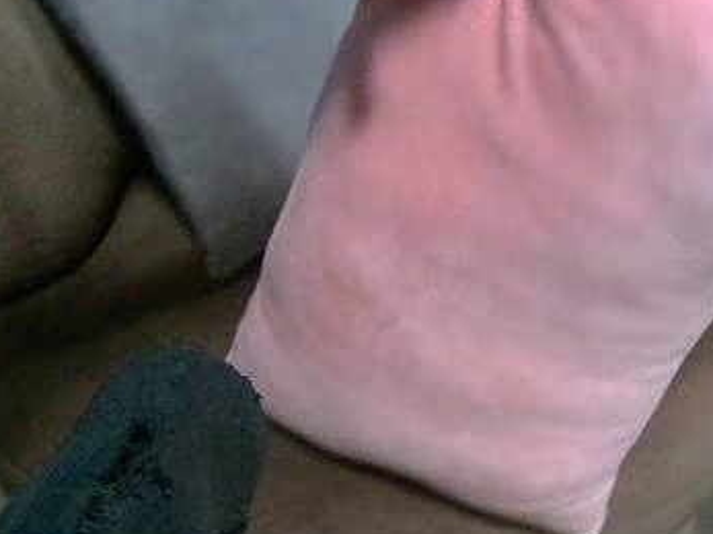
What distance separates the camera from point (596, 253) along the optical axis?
40.2 centimetres

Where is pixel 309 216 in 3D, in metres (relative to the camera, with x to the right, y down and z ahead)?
(-0.025, -0.027, 0.475)

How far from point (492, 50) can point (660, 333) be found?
174 mm

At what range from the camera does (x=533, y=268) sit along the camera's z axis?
1.373ft

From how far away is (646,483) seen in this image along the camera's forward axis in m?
0.555

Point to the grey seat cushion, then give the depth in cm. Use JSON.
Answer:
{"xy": [183, 25], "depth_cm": 58.3}

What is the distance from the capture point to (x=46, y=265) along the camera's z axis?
614 millimetres

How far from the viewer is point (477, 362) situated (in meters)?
0.458

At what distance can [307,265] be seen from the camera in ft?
1.582

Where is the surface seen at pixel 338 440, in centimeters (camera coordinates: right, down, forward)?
(-1.1, 11.0, 52.9)

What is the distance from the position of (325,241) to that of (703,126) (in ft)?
0.685

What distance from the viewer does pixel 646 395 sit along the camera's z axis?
0.470 meters

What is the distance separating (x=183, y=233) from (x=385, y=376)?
0.244 meters

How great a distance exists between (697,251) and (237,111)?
0.340 meters

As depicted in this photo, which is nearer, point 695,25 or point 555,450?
point 695,25

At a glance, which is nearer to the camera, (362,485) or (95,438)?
(95,438)

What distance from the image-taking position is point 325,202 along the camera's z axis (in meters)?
0.464

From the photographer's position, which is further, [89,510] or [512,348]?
[512,348]
